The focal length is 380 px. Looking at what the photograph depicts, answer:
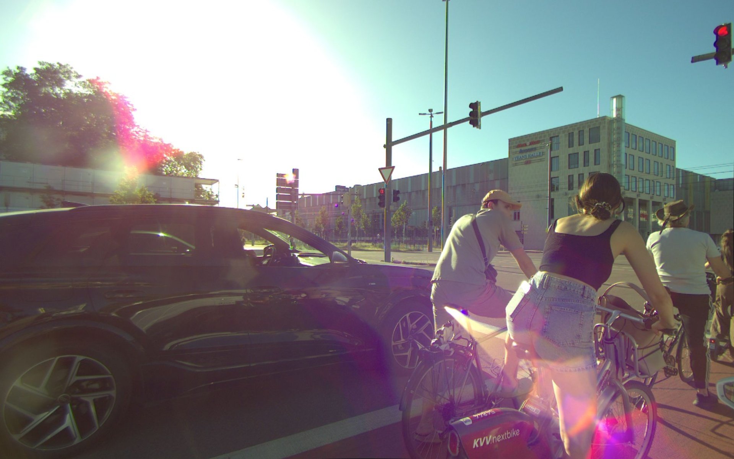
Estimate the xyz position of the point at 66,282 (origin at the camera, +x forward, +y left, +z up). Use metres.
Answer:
(2.43, 1.96, -0.31)

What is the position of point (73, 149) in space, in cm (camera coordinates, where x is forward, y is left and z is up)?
(4563, 3591, 960)

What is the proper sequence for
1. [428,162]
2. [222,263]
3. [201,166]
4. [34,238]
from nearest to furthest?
[34,238] → [222,263] → [428,162] → [201,166]

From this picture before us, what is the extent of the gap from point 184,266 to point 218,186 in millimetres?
48429

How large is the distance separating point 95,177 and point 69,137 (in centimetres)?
1840

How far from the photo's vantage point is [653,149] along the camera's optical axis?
69.9 meters

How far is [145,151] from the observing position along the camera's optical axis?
5206 centimetres

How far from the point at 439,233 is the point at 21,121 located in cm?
6597

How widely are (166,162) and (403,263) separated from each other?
65901mm

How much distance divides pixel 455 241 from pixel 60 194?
4921cm

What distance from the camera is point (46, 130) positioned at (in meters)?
47.4

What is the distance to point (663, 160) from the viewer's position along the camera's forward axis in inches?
2841

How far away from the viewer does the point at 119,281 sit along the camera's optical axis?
2.64 meters

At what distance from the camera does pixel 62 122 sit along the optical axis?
4492cm

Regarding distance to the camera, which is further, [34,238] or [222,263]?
[222,263]

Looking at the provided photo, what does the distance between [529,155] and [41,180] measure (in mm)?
71119

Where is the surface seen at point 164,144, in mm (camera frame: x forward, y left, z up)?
(65411, 35761, 14649)

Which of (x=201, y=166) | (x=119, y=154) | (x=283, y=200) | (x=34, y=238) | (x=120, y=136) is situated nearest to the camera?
(x=34, y=238)

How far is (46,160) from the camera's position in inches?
1517

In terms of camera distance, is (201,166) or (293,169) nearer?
(293,169)

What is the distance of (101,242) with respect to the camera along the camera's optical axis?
273 cm

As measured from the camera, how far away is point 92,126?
4596 cm

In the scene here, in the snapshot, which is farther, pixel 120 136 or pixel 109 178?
pixel 120 136
